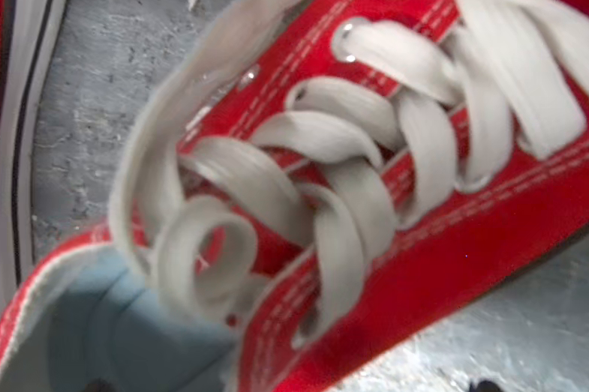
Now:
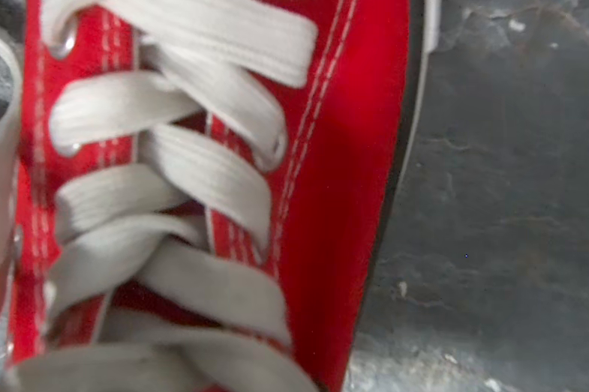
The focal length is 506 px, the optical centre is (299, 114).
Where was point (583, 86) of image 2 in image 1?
out of view
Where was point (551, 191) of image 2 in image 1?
out of view
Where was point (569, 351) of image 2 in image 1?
out of view
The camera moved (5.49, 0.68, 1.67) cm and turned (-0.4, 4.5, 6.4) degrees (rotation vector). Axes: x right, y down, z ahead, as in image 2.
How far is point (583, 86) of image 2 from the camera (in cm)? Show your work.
Match in image 1: out of view, so can't triangulate
Depth ≈ 12.3 cm
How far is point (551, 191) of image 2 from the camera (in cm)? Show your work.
Match in image 1: out of view, so can't triangulate
Depth ≈ 12.5 cm
